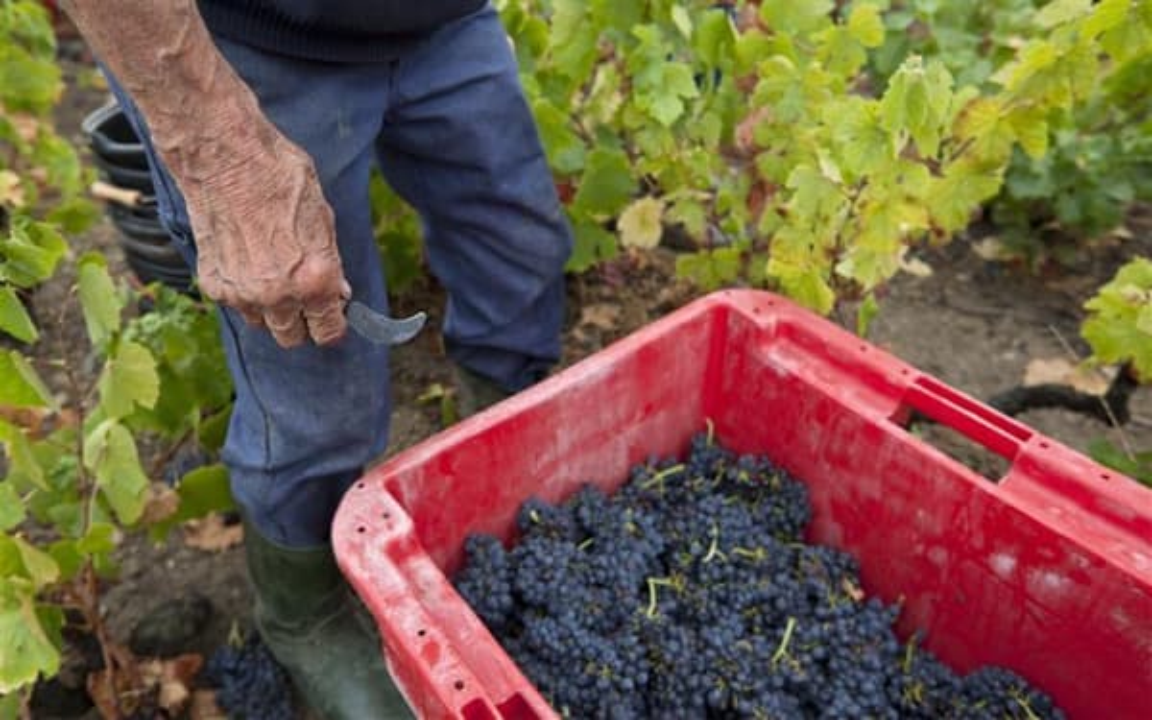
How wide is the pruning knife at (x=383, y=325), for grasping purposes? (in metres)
Approximately 0.018 metres.
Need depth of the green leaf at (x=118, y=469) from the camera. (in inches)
Approximately 37.8 inches.
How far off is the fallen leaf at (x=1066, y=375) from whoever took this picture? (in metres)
Close to 1.416 metres.
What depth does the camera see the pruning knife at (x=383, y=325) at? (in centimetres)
The camera is 85.5 centimetres from the pruning knife at (x=383, y=325).
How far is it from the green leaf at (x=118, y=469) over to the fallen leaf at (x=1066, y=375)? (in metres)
It comes to 0.924 metres.
